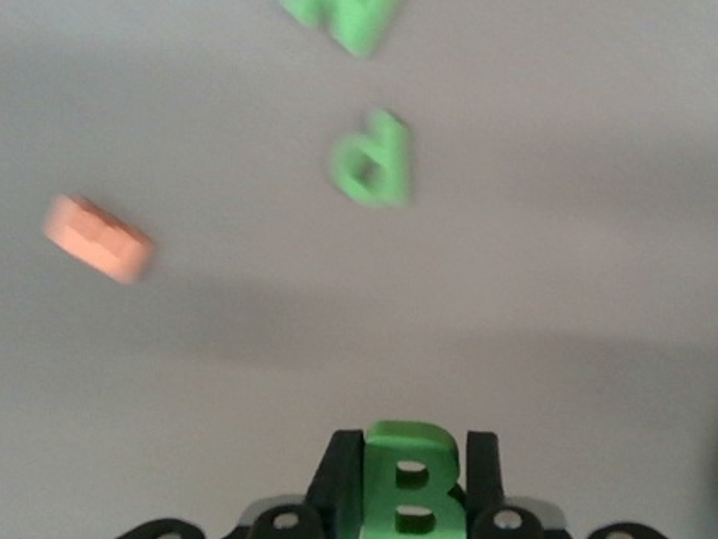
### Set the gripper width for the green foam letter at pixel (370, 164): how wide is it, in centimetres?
About 3.0 cm across.

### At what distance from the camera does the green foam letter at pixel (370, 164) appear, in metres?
Looks like 0.253 m.

